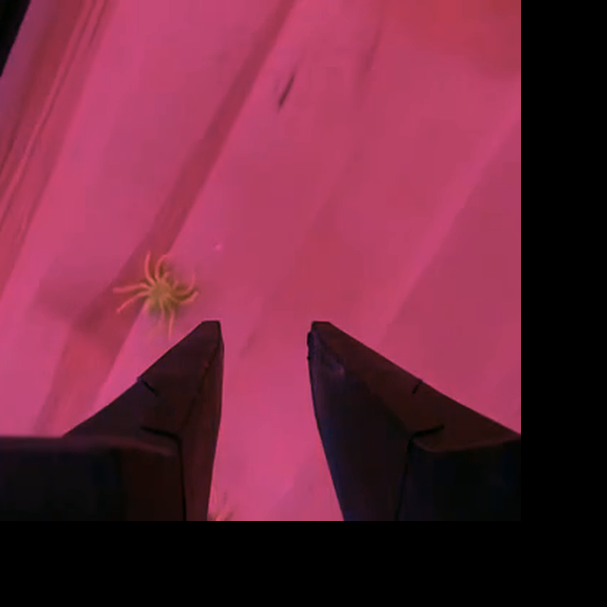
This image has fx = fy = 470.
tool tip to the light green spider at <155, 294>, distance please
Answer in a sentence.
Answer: The gap from the gripper tips to the light green spider at <155, 294> is around 8.8 cm.
